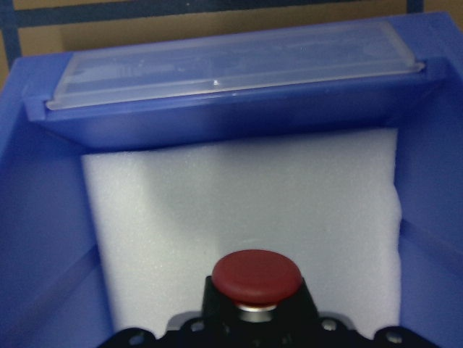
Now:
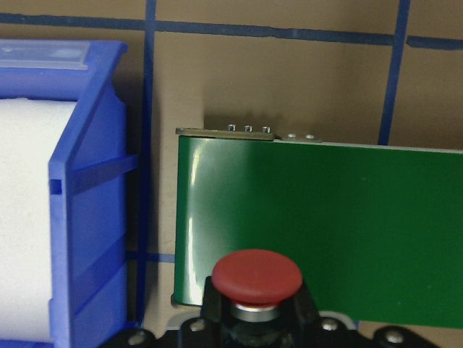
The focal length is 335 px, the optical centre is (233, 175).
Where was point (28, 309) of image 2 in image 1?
out of view
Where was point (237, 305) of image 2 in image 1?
moved
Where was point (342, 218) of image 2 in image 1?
out of view
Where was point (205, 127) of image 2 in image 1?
out of view
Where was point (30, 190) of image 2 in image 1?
hidden
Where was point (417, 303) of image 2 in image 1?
out of view
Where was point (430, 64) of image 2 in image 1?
out of view
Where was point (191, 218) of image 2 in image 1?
out of view
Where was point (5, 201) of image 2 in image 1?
hidden
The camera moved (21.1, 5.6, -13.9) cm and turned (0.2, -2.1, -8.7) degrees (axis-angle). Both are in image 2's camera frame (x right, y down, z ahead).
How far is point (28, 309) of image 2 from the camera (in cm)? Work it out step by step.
Match in image 1: out of view, so can't triangulate
Estimated depth ~ 35.8 cm
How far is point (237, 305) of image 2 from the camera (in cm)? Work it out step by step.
Match in image 1: it moved, so can't triangulate
Estimated depth ~ 13.5 cm
